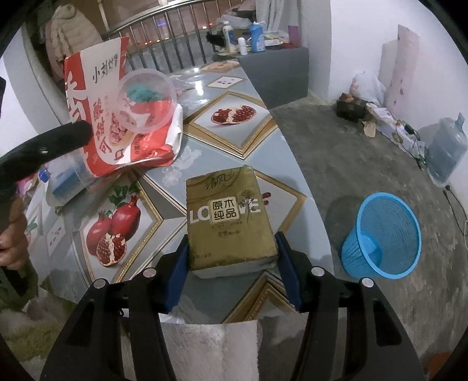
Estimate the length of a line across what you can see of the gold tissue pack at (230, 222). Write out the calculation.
Physical span ≈ 5.0 cm
Edges: (187, 231), (267, 215)
Apparent span = √((267 − 187)² + (231 − 215)²) = 82 px
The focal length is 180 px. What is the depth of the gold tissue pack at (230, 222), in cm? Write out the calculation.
Distance = focal length × physical span ÷ apparent span = 180 × 5.0 ÷ 82 = 11.0 cm
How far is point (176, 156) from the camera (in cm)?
20.0
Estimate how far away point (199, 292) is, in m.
0.113
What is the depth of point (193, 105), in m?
0.274
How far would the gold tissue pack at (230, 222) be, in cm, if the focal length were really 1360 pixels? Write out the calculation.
Distance = focal length × physical span ÷ apparent span = 1360 × 5.0 ÷ 82 = 82.9 cm
